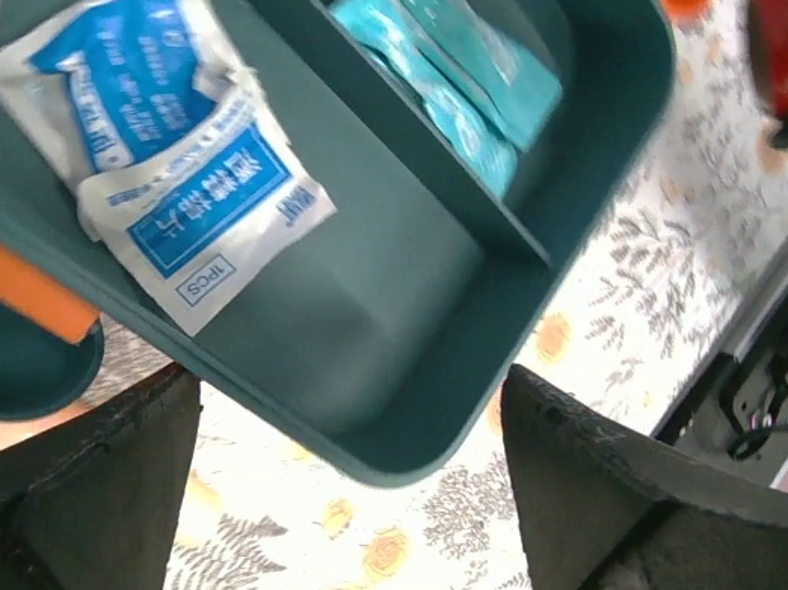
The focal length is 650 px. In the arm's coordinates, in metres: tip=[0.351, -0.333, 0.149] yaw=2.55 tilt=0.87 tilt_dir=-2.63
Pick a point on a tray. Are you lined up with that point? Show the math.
Tray: at (363, 344)
Going straight down, the gripper lands at: (296, 353)
Offset right in the image ≈ 0.020 m
Offset up in the image ≈ 0.001 m
Image right, in the arm's axes = (cos(yaw), sin(yaw)) = (cos(2.55), sin(2.55)) = (-0.830, 0.558)
Image up, in the arm's axes = (-sin(yaw), cos(yaw)) = (-0.558, -0.830)
Move = offset right * image right + offset up * image up = 0.020 * (-0.830, 0.558) + 0.001 * (-0.558, -0.830) = (-0.017, 0.010) m
New position = tip + move = (0.351, -0.333) + (-0.017, 0.010) = (0.334, -0.323) m
Distance to move = sqrt((-0.017)^2 + 0.010^2) = 0.01972 m
Lined up (within 0.02 m)? 0.01972 < 0.02, so yes
